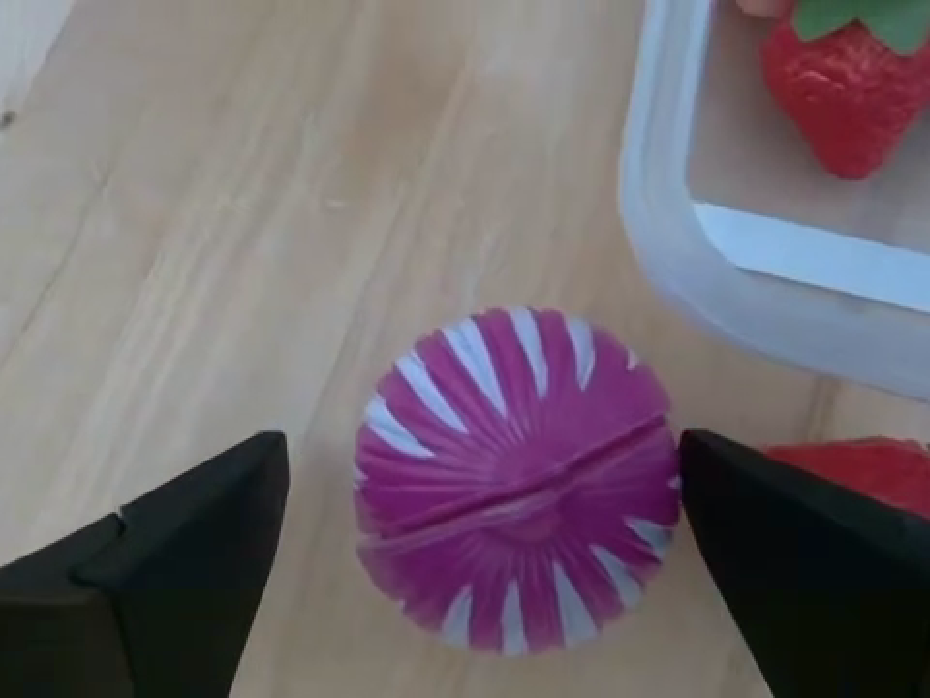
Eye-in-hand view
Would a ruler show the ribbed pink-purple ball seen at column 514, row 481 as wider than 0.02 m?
yes

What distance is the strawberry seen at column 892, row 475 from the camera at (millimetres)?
103 mm

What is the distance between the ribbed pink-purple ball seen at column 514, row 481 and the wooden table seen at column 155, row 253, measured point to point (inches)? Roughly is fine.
4 in

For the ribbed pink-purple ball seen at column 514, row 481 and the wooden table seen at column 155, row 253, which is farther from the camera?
the wooden table

